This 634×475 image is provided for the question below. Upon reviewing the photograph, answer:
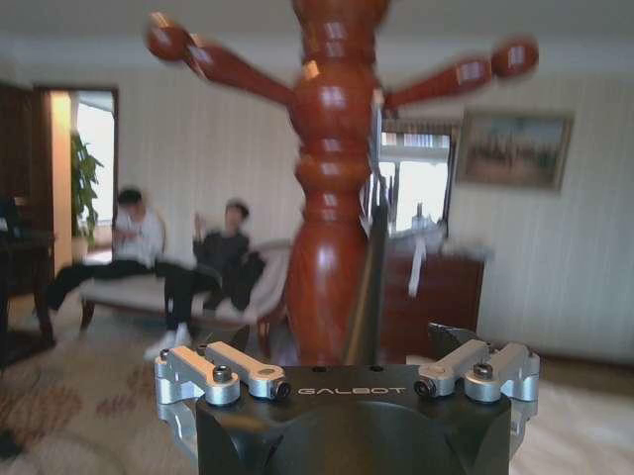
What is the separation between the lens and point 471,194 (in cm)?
322.4

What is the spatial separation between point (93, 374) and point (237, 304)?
1.011 m

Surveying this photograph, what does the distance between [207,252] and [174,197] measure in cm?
75.6

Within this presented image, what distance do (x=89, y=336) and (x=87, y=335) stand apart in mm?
31

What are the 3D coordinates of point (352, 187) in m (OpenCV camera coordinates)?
(0.029, -0.048, 0.340)

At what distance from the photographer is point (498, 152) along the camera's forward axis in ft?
10.314

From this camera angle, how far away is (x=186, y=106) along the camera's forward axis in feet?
11.720

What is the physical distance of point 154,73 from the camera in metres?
3.594

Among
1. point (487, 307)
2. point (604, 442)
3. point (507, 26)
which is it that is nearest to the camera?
point (604, 442)

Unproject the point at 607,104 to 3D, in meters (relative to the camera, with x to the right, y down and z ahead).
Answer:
(2.216, -1.058, 2.971)

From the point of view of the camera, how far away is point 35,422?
1.961 m

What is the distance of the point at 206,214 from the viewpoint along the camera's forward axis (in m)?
3.659

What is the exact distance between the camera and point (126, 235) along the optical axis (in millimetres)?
3498

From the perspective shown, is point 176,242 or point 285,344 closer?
point 285,344

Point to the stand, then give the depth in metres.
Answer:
(331, 228), 0.346 metres

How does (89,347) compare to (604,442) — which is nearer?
(604,442)

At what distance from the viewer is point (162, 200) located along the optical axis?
12.217 ft

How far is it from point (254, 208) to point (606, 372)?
3199mm
